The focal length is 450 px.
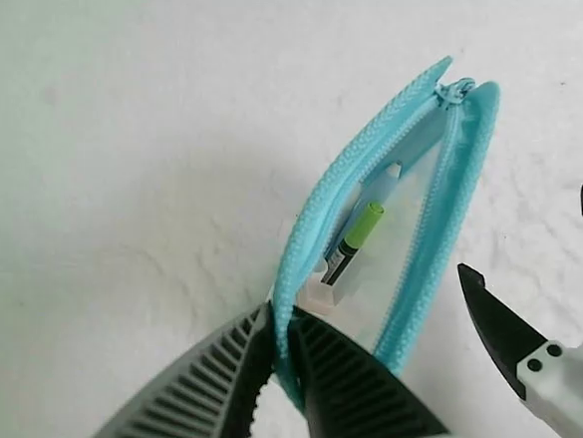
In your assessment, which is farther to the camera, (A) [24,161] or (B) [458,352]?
(A) [24,161]

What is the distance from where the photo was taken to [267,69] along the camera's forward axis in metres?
0.389

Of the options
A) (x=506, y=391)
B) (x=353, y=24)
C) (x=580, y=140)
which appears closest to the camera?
(x=506, y=391)

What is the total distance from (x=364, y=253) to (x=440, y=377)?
3.81 inches

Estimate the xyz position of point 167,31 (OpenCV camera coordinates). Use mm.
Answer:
(-111, -169, 413)

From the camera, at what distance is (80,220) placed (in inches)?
14.08

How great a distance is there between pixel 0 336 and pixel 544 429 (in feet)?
1.241

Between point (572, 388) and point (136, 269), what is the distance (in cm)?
28.3

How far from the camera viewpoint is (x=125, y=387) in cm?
31.2

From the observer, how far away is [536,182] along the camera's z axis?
1.094 feet

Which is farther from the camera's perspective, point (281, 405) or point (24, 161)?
point (24, 161)

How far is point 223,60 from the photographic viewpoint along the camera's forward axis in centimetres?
39.6

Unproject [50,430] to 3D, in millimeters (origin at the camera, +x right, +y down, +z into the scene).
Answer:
(-164, 143, 307)

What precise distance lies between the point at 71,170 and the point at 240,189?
142mm

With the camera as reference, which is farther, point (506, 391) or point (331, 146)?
point (331, 146)

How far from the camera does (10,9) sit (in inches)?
17.18

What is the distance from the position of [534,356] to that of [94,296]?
290 millimetres

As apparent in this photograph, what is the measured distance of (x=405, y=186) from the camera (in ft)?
1.123

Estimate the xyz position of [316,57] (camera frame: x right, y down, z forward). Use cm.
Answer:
(2.1, -13.9, 38.9)

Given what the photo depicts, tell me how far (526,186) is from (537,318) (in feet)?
0.320

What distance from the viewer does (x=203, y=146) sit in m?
0.370

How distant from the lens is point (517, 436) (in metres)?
0.279

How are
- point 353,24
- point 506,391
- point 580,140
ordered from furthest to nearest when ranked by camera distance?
point 353,24 → point 580,140 → point 506,391
